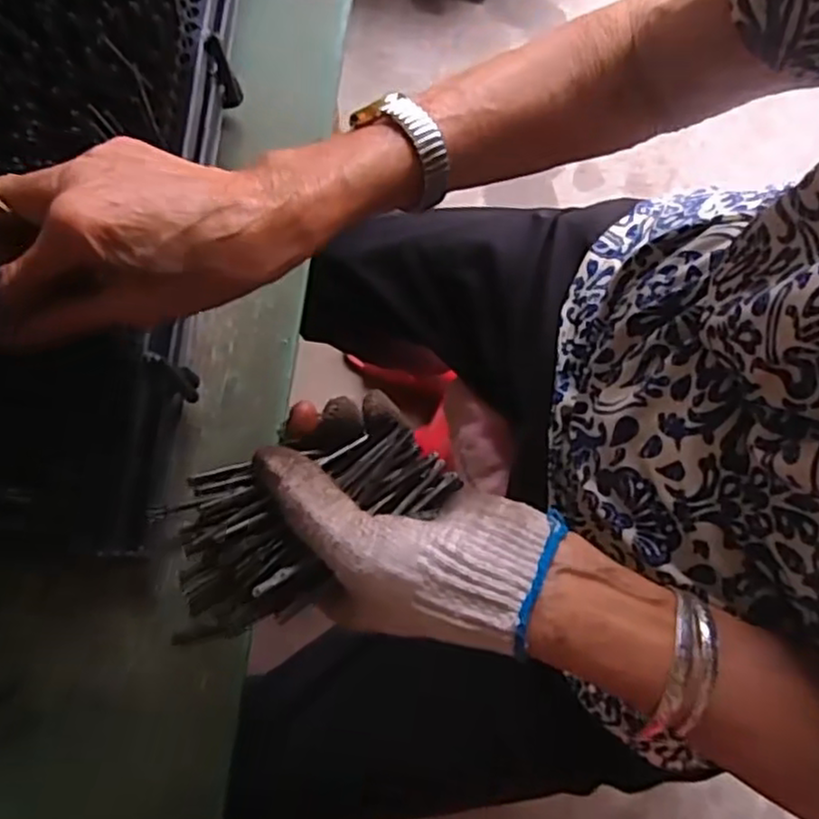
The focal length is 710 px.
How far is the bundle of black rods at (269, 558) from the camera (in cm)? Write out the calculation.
Edge pixels: (178, 578), (457, 477)
Real span: about 13.1 cm
Span in the image = sqrt((457 - 178)^2 + (578 - 477)^2) = 297 px
Distance from the camera = focal length * real span / span in the image = 710 * 13.1 / 297 = 31.3 cm
